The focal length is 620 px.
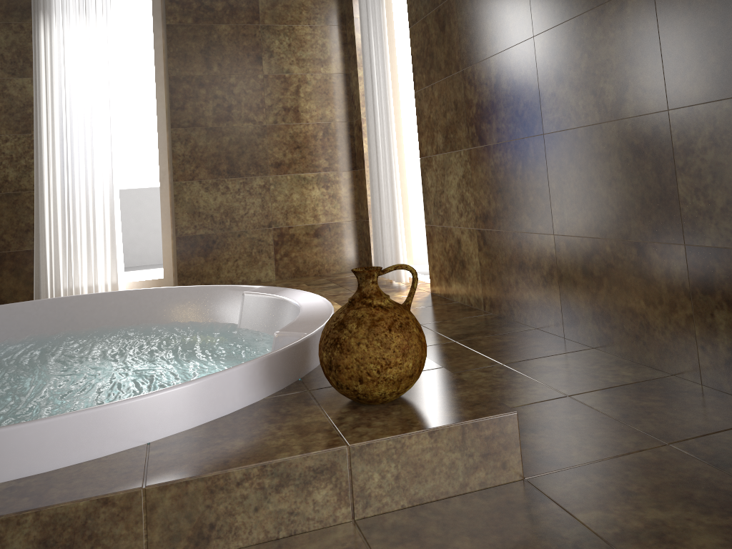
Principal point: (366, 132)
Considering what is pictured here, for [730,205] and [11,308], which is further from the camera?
[11,308]

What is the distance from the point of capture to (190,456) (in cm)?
107

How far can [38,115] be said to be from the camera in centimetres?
388

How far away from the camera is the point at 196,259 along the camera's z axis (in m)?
4.07

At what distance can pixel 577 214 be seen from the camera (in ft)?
6.72

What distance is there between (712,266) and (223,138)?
3257 mm

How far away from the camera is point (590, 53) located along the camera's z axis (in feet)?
6.39

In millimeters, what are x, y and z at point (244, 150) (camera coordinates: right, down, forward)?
(-837, 124, 4244)

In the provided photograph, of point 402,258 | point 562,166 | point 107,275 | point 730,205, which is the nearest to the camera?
point 730,205

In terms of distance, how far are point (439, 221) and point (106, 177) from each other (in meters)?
2.21

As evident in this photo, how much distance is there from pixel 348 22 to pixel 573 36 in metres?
2.66

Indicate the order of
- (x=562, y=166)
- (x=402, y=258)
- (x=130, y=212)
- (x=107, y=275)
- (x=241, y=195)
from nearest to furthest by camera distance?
(x=562, y=166) < (x=402, y=258) < (x=107, y=275) < (x=241, y=195) < (x=130, y=212)

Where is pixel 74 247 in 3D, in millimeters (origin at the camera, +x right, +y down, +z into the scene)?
(-1802, 713, 3822)

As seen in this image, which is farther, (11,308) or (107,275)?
(107,275)

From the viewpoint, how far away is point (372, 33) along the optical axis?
390cm

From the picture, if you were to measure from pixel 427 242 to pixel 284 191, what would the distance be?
1.37 metres

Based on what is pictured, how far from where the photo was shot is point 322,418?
47.6 inches

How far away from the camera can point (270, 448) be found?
108 centimetres

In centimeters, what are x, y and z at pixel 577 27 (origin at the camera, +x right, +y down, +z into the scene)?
(69, -34, 200)

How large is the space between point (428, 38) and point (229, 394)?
2.21 metres

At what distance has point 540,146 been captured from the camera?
7.34ft

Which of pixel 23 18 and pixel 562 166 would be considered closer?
pixel 562 166

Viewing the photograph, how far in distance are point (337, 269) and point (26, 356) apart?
2.43 meters
